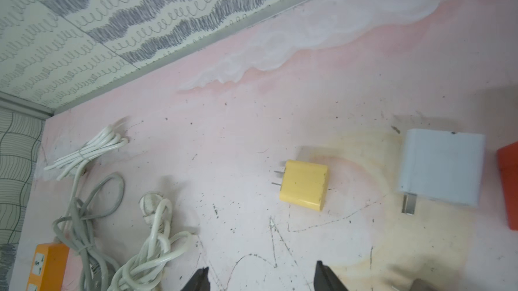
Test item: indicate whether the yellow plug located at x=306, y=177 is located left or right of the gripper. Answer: right
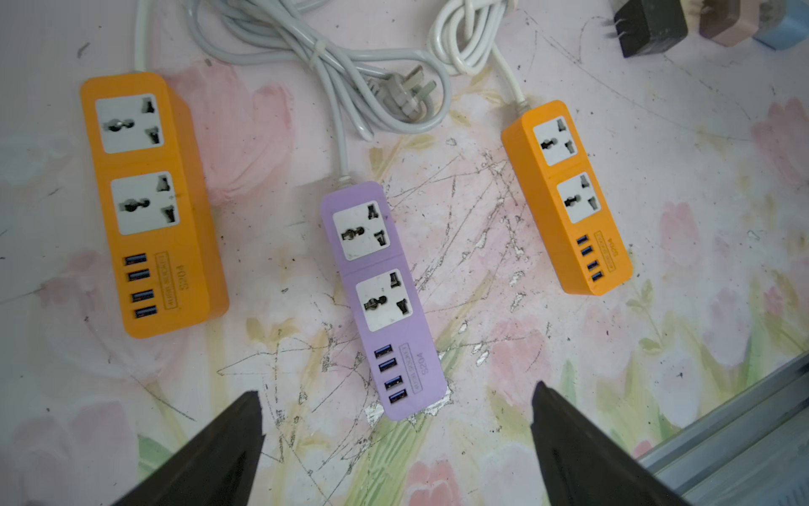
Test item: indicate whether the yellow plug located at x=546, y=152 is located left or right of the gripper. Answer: right
